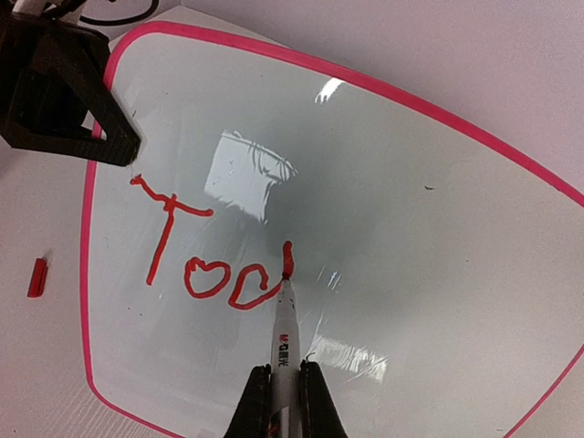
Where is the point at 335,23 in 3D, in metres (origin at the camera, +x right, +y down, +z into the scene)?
(0.080, -0.320, 0.438)

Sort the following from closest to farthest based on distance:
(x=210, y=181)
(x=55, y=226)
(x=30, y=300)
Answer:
(x=210, y=181)
(x=30, y=300)
(x=55, y=226)

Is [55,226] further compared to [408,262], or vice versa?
[55,226]

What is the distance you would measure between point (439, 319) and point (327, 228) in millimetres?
86

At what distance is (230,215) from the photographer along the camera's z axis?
0.505 feet

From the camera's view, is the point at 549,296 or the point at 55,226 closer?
the point at 549,296

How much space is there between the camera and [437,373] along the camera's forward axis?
0.17 meters

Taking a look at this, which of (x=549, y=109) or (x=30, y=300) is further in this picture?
(x=549, y=109)

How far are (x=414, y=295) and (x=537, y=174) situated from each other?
0.10m

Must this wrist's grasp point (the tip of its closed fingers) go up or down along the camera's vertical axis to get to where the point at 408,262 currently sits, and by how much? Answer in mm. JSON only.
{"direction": "up", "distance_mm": 30}

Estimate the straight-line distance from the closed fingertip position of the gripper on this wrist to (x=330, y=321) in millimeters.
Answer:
75

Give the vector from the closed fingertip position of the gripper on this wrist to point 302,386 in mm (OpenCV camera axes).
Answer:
(5, -6, -15)

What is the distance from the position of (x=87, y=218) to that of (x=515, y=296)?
26.2cm

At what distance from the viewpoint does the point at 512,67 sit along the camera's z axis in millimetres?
329

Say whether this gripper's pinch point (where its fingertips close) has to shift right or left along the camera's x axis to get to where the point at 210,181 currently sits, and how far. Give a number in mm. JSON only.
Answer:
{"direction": "left", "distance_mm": 37}

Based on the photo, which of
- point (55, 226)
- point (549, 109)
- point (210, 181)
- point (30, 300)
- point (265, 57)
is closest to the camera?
point (265, 57)

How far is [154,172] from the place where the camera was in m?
0.15

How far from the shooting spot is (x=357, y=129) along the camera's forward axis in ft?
0.45

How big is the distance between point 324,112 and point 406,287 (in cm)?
9.8

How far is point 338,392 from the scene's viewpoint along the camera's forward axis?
17.6 cm

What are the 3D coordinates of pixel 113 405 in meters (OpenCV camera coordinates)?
(-0.148, 0.159, 0.207)

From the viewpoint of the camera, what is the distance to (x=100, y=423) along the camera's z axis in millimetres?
210

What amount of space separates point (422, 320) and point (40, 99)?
24.1 cm

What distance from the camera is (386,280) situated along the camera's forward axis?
0.507 feet

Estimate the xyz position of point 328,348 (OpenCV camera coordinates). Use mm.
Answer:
(24, 73, 168)

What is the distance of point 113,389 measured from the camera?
0.658ft

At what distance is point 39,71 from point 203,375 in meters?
0.20
